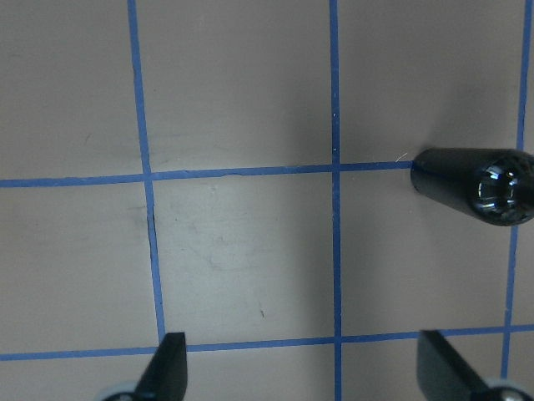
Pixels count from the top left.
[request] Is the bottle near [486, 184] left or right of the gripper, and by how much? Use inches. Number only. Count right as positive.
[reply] 7.1
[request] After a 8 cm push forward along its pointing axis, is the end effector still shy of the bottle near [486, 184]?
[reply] yes
